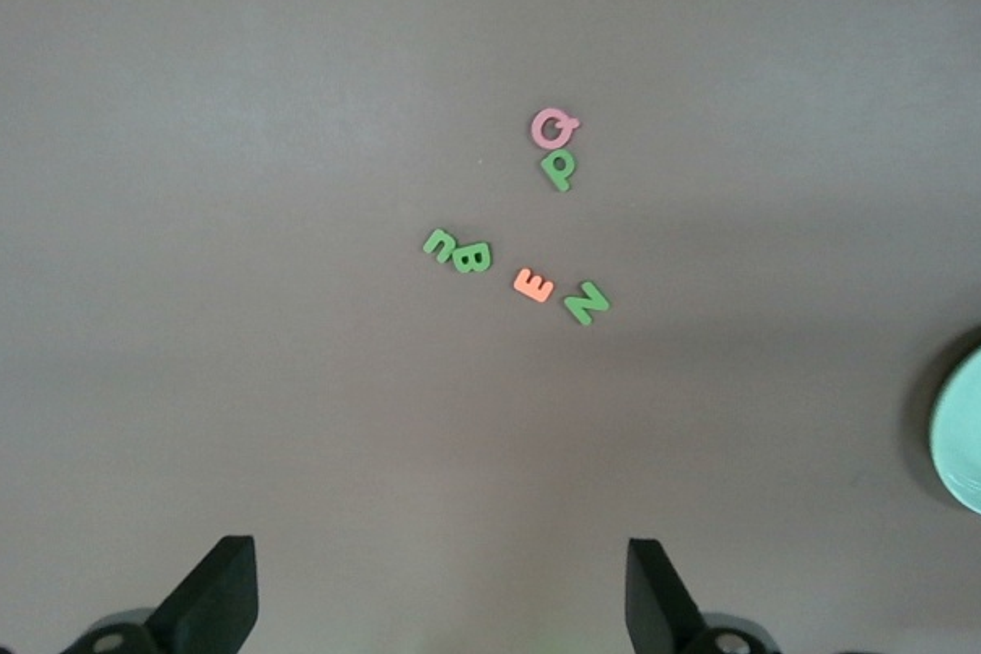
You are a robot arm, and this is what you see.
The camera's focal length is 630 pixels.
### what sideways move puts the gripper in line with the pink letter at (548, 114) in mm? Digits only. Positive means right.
67

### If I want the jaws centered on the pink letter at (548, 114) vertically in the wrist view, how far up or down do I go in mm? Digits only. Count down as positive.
-215

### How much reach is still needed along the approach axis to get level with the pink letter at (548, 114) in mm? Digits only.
379

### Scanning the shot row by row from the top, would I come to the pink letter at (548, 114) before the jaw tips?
yes

